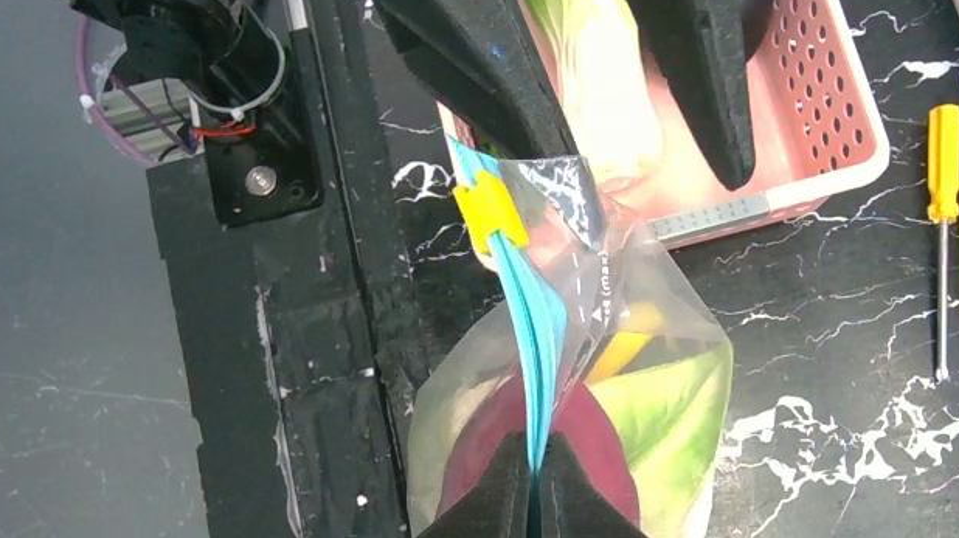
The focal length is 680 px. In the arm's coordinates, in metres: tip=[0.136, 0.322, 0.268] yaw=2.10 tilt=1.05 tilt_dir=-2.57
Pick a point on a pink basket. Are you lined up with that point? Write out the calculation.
Pink basket: pixel (820, 134)
Spot straight below the gripper: (535, 444)
Offset right in the picture ~ 0.141 m
Offset up in the picture ~ 0.174 m
Picture right, in the arm's axes = (cos(yaw), sin(yaw)) = (cos(2.10), sin(2.10)) = (-0.505, 0.863)
Picture up, in the arm's axes = (-sin(yaw), cos(yaw)) = (-0.863, -0.505)
Move = offset right * picture right + offset up * picture up = 0.141 * (-0.505, 0.863) + 0.174 * (-0.863, -0.505) = (-0.221, 0.034) m
Goal = tip + move = (0.136, 0.322) + (-0.221, 0.034) = (-0.085, 0.356) m
Length of the move = sqrt((-0.221)**2 + 0.034**2) = 0.224 m
Lined up (within 0.02 m)? 0.224 >= 0.02, so no
